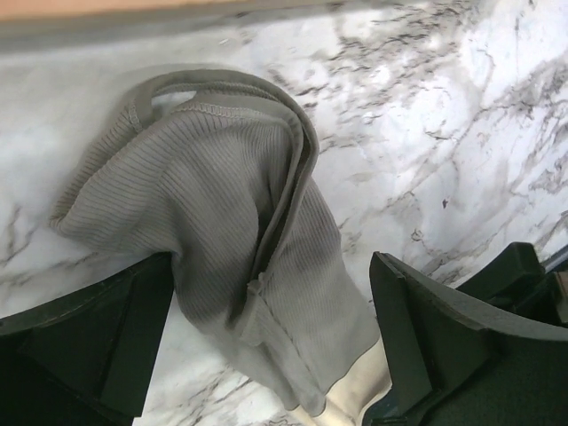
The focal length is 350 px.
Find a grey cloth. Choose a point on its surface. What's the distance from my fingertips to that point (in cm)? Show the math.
Where the fingertips would meet: pixel (271, 261), depth ≈ 14.9 cm
Grey cloth: pixel (206, 182), depth ≈ 13.4 cm
Ahead = object depth − fingertip depth = 13.4 − 14.9 = -1.5 cm
Right of the fingertips ≈ -2.4 cm
Down from the fingertips ≈ -3.2 cm
Total distance = √(ahead² + right² + down²) = √((-1.5)² + (-2.4)² + (-3.2)²) = 4.3 cm
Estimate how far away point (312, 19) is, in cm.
14.9
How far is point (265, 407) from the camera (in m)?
0.226
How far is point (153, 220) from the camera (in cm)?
13.4
